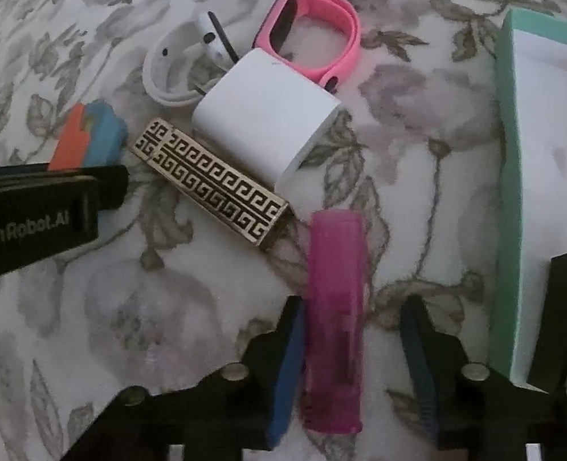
Which object has the greater depth, the pink watch at [316, 41] or the green-rimmed tray at [507, 166]? Answer: Looks like the pink watch.
Check which of the gold patterned lighter at [213, 181] and the spot at [410, 324] is farther from the camera. Answer: The gold patterned lighter at [213, 181] lies farther out.
How far from the camera would you say the purple lighter at [336, 320] is? Answer: 0.110 m from the camera.
At what distance from the camera does the spot at [269, 102] appear? Answer: Estimated at 0.121 m.
please estimate depth for the spot at [543, 197] Answer: About 0.115 m from the camera.
Find the distance between the spot at [102, 166] and the camera. Answer: The camera is 0.140 m from the spot at [102, 166].
Taking the spot at [460, 263] as the closer one, how much farther is the spot at [117, 267]? Answer: 0.029 m farther.
What's the camera's distance to the white charger at [268, 118]? Answer: 0.120 m or so.
